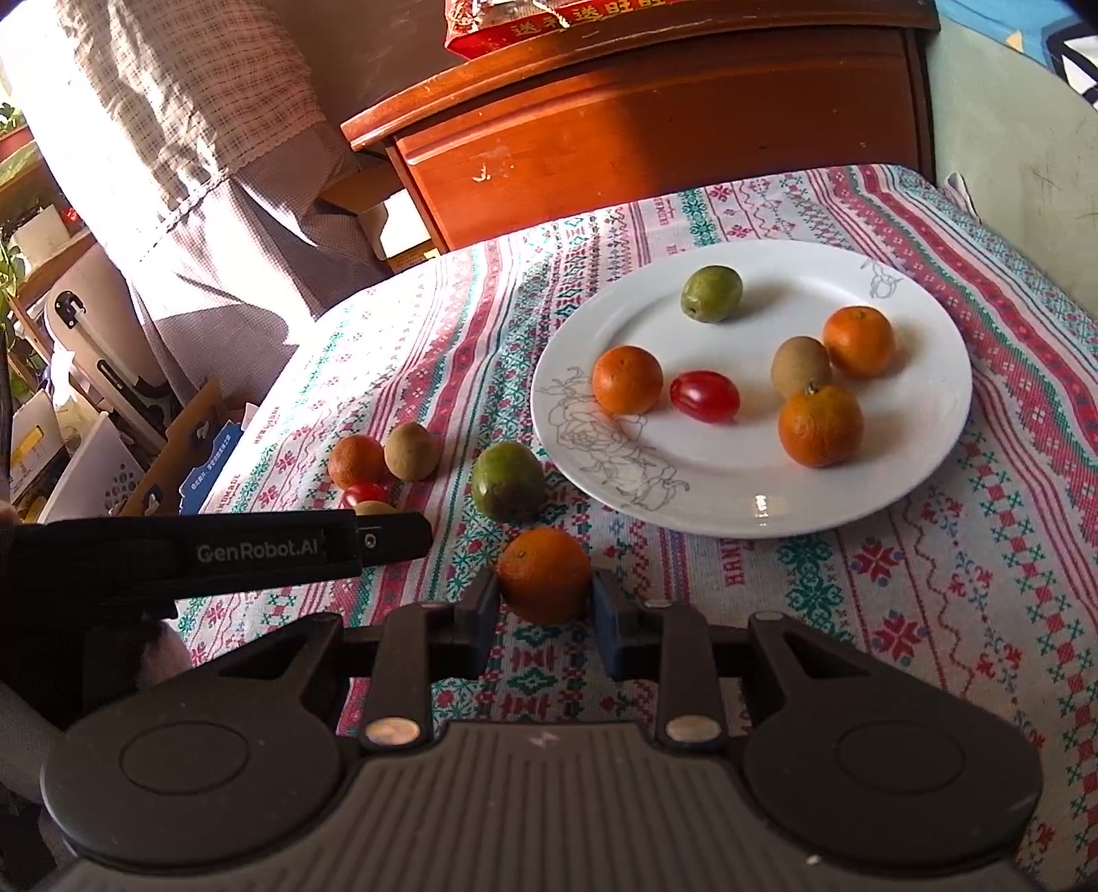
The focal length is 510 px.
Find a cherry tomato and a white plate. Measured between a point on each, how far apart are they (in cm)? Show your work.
Cherry tomato: at (707, 398), depth ~ 19.1 cm
White plate: at (669, 468), depth ~ 18.6 cm
Difference in the image plane ~ 3.2 cm
Depth difference = 19.1 - 18.6 = 0.5 cm
Distance = sqrt(difference in the image plane**2 + depth difference**2) = sqrt(3.2**2 + 0.5**2) = 3.2 cm
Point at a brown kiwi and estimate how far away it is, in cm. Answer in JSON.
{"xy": [802, 360], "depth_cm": 17.6}
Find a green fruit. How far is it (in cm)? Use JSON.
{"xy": [714, 289], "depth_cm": 22.8}
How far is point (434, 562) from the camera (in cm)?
20.8
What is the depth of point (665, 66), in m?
0.281
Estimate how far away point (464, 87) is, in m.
0.306
